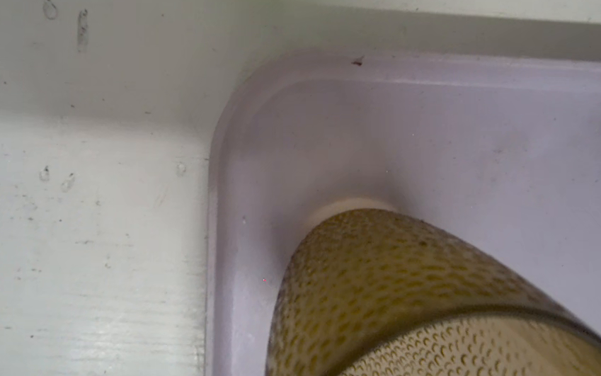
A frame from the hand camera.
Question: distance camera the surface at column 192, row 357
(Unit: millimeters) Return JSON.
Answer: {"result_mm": 171}

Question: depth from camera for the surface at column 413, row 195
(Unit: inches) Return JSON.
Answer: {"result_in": 6.4}

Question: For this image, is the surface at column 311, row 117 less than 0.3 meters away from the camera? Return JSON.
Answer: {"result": true}

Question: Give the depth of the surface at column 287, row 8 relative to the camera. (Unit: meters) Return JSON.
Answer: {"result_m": 0.146}

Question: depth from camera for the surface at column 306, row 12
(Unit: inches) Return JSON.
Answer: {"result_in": 5.8}

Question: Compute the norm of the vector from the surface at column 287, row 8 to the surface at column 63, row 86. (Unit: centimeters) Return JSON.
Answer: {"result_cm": 7.3}

